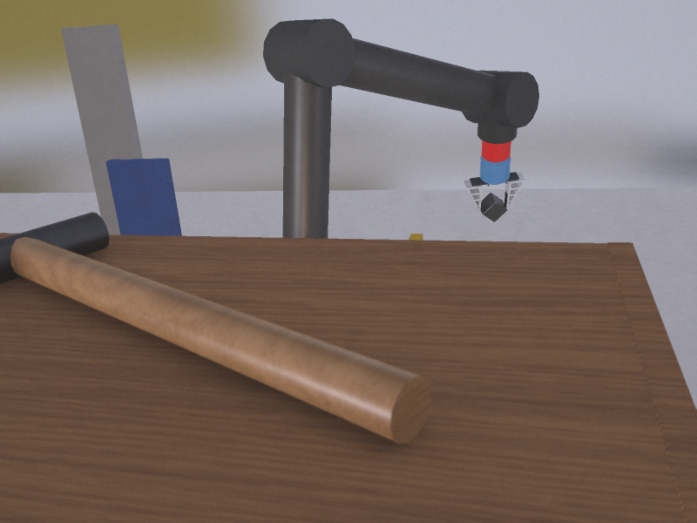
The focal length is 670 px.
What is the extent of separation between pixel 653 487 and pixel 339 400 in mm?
108

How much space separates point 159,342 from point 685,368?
2603 mm

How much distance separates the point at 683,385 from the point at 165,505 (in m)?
0.200

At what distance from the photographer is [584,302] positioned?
0.343m

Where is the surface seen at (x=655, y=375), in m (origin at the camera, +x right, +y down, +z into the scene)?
(0.125, 0.046, 0.274)

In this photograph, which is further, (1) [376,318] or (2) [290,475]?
(1) [376,318]

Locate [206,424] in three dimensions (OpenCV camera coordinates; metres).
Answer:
(-0.056, 0.064, 0.265)

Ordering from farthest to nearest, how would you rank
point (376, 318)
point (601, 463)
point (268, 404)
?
point (376, 318) → point (268, 404) → point (601, 463)

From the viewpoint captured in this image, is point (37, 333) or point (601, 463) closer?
point (601, 463)

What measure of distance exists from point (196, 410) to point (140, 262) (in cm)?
19.5

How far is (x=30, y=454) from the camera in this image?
0.837ft

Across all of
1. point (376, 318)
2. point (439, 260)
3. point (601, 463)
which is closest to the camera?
point (601, 463)

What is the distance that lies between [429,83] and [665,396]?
852mm

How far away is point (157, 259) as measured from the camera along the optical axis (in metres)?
0.449

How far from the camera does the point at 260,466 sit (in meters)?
0.239

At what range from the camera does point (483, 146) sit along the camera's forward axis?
1.223 metres

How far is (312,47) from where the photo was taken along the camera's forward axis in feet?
2.993

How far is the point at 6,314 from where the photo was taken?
38.1 centimetres

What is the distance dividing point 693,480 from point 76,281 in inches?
12.05

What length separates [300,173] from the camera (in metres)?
0.983

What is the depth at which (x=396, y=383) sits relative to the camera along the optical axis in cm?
23.7

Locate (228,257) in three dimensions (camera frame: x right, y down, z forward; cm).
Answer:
(-7.8, -0.3, 44.2)

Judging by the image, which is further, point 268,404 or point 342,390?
point 268,404
